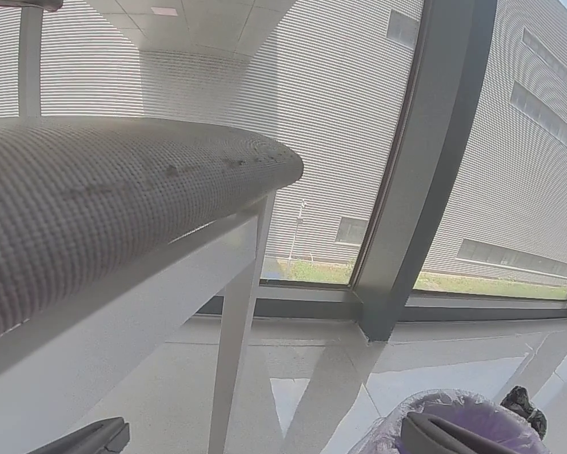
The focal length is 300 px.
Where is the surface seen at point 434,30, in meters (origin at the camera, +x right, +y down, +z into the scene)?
(0.350, -0.462, 0.595)

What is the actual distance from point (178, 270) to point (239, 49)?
0.59 meters

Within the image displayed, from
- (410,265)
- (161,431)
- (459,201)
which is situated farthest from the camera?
(459,201)

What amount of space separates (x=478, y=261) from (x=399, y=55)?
730 millimetres

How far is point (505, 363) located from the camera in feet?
2.40

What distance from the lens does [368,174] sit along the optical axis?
2.440 ft

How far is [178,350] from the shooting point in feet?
1.84

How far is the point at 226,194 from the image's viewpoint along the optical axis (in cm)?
10.8

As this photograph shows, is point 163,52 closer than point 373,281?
Yes

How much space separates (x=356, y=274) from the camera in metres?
0.83

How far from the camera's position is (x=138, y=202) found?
6.7 cm

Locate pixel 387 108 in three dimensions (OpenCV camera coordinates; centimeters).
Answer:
(25.3, -29.1, 69.2)

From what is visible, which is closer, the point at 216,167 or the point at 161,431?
the point at 216,167

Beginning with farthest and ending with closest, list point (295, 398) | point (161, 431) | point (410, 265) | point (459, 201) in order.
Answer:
point (459, 201), point (410, 265), point (295, 398), point (161, 431)

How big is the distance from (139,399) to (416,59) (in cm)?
93.6

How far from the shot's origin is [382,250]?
730mm

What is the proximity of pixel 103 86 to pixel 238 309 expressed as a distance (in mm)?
565

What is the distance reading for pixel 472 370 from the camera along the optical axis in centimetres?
68.4

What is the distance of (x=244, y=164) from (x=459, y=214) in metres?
0.92

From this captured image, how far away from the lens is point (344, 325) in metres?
0.78

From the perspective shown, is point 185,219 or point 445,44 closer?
point 185,219

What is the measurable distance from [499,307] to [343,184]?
32.30 inches

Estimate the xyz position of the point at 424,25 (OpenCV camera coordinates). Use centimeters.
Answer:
(34.1, -49.2, 62.0)
